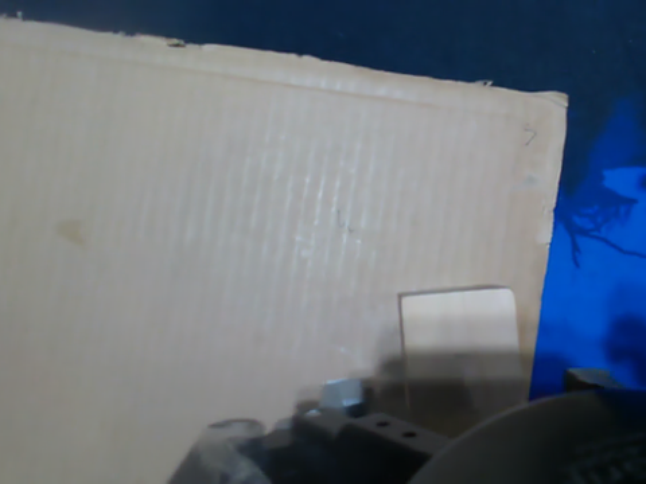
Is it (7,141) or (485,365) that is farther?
(7,141)

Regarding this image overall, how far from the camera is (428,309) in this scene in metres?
0.251

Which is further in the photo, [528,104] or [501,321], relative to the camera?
[528,104]

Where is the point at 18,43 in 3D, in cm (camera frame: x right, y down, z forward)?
(-15.7, -10.2, 32.4)

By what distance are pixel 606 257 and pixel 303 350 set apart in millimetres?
160

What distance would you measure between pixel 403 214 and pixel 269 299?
8.0cm

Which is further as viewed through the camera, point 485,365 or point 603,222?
point 603,222

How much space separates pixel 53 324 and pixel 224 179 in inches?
4.42

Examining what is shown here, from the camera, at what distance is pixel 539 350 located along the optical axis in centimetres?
30.2

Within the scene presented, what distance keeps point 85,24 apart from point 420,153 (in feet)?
0.608

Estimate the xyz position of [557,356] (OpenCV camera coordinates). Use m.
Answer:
(0.118, 0.058, 0.302)

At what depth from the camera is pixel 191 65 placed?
318 millimetres

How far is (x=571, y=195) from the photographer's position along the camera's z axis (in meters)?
0.306

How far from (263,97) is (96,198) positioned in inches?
3.90

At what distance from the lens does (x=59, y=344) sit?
1.030ft

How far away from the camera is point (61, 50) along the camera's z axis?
323 millimetres

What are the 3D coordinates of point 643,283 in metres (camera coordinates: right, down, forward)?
(0.162, 0.021, 0.302)

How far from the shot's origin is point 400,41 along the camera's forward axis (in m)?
0.314

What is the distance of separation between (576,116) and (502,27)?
0.060m

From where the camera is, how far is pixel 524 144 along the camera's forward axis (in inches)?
12.00

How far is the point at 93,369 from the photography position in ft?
1.024
